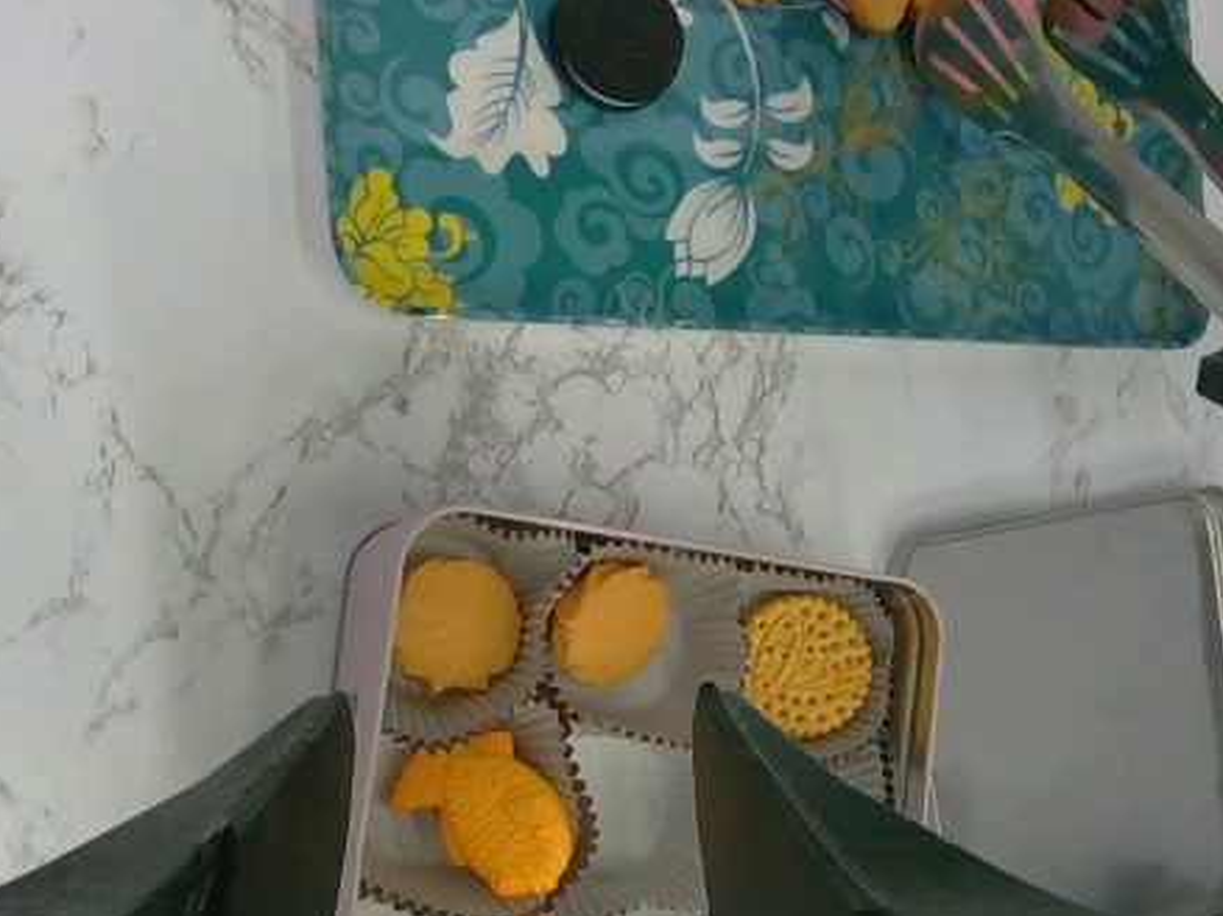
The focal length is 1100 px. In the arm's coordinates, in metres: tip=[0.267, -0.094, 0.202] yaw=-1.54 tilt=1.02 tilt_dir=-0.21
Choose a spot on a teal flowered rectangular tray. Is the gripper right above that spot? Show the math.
Teal flowered rectangular tray: at (797, 185)
Where the gripper would land: (298, 700)
Error right in the picture ~ 0.176 m
Error up in the picture ~ 0.185 m
Picture right, in the arm's axes = (cos(yaw), sin(yaw)) = (cos(-1.54), sin(-1.54)) = (0.031, -1.000)
Picture up, in the arm's axes = (-sin(yaw), cos(yaw)) = (1.000, 0.031)
Move = error right * picture right + error up * picture up = 0.176 * (0.031, -1.000) + 0.185 * (1.000, 0.031) = (0.190, -0.170) m
New position = tip + move = (0.267, -0.094) + (0.190, -0.170) = (0.457, -0.264) m
Length of the move = sqrt(0.190**2 + (-0.170)**2) = 0.255 m
Lined up (within 0.02 m)? 0.255 >= 0.02, so no
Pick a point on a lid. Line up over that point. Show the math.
Lid: at (1107, 741)
Where the gripper would land: (298, 700)
Error right in the picture ~ 0.332 m
Error up in the picture ~ -0.021 m
Picture right, in the arm's axes = (cos(yaw), sin(yaw)) = (cos(-1.54), sin(-1.54)) = (0.031, -1.000)
Picture up, in the arm's axes = (-sin(yaw), cos(yaw)) = (1.000, 0.031)
Move = error right * picture right + error up * picture up = 0.332 * (0.031, -1.000) + (-0.021) * (1.000, 0.031) = (-0.011, -0.333) m
New position = tip + move = (0.267, -0.094) + (-0.011, -0.333) = (0.256, -0.427) m
Length of the move = sqrt((-0.011)**2 + (-0.333)**2) = 0.333 m
Lined up already (within 0.02 m)? 0.333 >= 0.02, so no
